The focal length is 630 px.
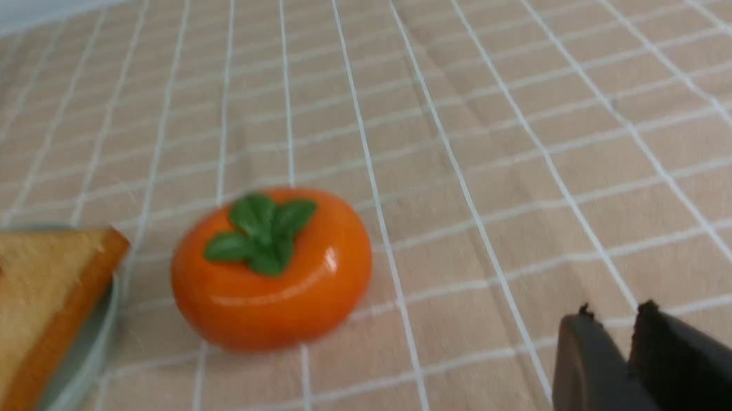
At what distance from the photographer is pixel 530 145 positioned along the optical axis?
1.161 feet

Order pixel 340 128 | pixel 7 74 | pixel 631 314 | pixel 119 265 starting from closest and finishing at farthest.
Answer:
1. pixel 631 314
2. pixel 119 265
3. pixel 340 128
4. pixel 7 74

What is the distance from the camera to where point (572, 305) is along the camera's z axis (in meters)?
0.270

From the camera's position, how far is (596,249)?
0.948 feet

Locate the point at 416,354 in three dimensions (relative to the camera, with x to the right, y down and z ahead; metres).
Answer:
(0.021, 0.064, 0.270)

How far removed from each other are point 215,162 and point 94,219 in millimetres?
83

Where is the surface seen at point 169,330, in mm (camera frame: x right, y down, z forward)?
(-97, 62, 313)

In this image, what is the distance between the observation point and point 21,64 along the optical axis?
0.626m

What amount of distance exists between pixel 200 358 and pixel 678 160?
0.254 m

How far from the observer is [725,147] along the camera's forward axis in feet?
1.043

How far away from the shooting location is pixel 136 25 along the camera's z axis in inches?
24.82

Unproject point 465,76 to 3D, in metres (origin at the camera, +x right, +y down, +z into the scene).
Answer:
(0.066, -0.086, 0.422)

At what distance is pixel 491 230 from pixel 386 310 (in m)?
0.068

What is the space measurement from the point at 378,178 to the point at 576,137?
11.2 cm

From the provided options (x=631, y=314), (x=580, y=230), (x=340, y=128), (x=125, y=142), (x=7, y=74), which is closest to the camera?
(x=631, y=314)

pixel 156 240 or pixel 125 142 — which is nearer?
pixel 156 240

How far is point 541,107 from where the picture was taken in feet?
1.238

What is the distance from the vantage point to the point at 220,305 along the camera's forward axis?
0.253 meters

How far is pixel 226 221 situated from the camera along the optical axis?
0.909ft

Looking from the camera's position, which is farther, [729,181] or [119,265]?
[119,265]

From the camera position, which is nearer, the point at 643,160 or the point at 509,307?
the point at 509,307

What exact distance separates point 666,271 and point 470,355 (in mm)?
92
